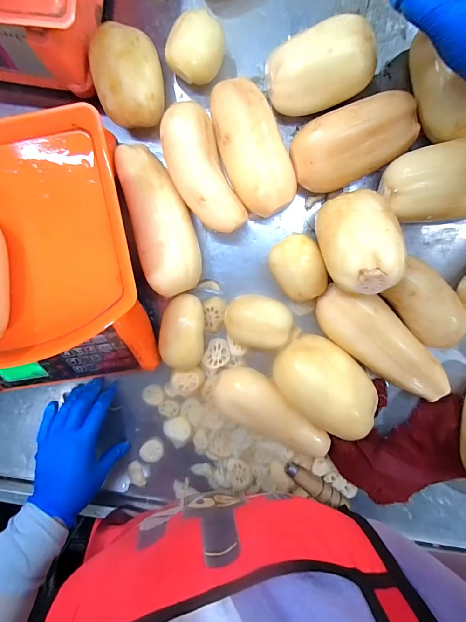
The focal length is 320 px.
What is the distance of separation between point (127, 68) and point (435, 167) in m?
0.342

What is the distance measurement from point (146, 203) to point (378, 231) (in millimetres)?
247

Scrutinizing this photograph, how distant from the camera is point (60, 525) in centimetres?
35.6

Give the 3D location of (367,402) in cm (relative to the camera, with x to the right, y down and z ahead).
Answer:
(15.8, 10.7, 37.8)

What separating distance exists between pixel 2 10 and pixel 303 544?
50.0cm

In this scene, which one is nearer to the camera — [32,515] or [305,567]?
[305,567]

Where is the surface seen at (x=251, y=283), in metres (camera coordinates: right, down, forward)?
(0.024, -0.036, 0.418)

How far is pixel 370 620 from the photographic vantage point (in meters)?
0.172

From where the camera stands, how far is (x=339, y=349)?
0.380 meters

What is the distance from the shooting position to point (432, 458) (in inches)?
16.00

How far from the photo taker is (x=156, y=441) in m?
0.460

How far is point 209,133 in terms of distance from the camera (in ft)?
1.166

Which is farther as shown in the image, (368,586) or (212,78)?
(212,78)

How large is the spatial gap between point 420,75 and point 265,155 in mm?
197

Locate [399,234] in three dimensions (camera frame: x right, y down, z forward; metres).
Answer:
(0.165, -0.076, 0.321)

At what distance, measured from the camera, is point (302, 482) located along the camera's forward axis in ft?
1.349

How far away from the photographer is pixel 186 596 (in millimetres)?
192

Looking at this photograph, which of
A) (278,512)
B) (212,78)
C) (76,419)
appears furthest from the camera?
(76,419)

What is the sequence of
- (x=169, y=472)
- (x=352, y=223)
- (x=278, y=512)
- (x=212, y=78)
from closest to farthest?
(x=278, y=512) < (x=352, y=223) < (x=212, y=78) < (x=169, y=472)

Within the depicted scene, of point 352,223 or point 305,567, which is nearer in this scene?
point 305,567

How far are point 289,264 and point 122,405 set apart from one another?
1.016ft

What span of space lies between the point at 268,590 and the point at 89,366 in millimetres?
315

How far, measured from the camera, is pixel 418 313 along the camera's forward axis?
1.173ft
